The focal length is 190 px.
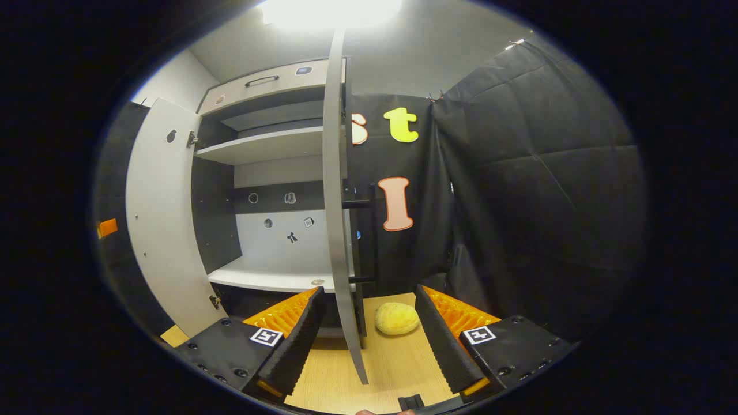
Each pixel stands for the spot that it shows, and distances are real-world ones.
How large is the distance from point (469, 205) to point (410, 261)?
49.4 centimetres

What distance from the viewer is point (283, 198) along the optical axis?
2.292ft

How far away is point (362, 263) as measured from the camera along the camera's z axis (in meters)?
0.946

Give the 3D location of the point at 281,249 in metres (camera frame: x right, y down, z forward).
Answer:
(-0.379, 0.185, 0.709)

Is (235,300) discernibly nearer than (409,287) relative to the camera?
Yes

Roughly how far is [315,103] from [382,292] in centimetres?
109.9

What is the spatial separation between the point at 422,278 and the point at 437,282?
10.3cm

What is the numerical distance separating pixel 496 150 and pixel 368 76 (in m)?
1.019

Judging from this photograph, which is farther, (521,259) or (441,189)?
(441,189)

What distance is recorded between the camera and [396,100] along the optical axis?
0.988m

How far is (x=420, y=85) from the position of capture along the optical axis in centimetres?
100.8

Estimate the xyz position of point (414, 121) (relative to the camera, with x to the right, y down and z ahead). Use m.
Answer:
(0.269, -0.631, 1.005)

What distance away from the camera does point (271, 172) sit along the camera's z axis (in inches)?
26.61

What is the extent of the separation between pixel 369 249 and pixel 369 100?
1009 millimetres

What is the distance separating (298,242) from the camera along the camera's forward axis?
2.363ft

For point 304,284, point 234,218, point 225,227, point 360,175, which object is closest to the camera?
point 304,284

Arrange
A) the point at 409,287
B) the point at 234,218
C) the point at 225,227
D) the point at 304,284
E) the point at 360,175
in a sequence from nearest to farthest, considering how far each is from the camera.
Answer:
1. the point at 304,284
2. the point at 225,227
3. the point at 234,218
4. the point at 360,175
5. the point at 409,287

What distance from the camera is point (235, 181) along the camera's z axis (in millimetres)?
646

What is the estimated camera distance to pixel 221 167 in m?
0.536

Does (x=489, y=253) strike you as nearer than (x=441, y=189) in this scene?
Yes

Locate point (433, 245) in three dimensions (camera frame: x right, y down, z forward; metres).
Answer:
(0.364, 0.226, 1.020)

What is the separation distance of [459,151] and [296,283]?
979 mm

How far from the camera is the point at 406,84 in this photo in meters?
1.002
